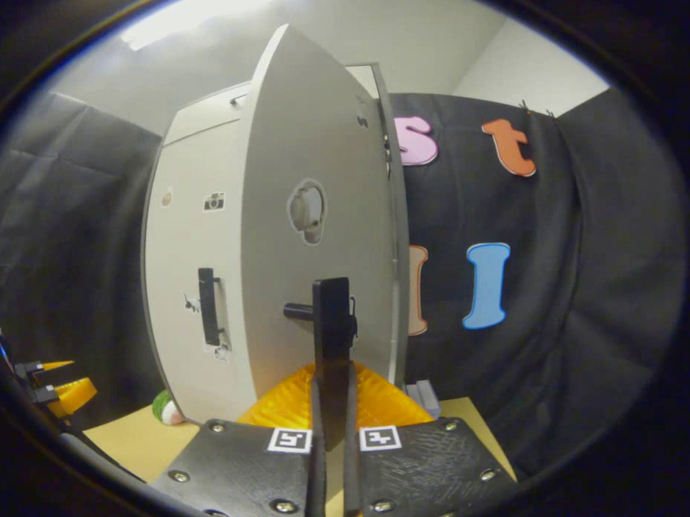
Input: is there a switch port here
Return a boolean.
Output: false
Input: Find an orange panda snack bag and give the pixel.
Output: orange panda snack bag not found
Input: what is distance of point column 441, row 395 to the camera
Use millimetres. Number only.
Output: 678
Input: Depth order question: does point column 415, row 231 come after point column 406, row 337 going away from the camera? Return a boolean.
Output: true
